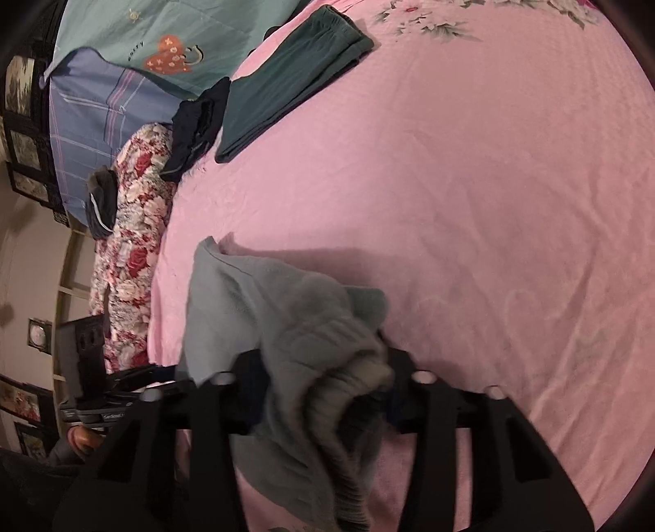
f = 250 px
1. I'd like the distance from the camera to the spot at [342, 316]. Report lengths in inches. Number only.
4.1
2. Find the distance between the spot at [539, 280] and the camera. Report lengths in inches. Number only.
3.0
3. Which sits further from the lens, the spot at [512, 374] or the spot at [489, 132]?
spot at [489, 132]
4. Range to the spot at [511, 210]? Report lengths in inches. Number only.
3.6
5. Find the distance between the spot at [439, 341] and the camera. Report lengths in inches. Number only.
4.0
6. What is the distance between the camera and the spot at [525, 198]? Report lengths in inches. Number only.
3.4
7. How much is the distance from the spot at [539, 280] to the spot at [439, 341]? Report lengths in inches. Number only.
2.1
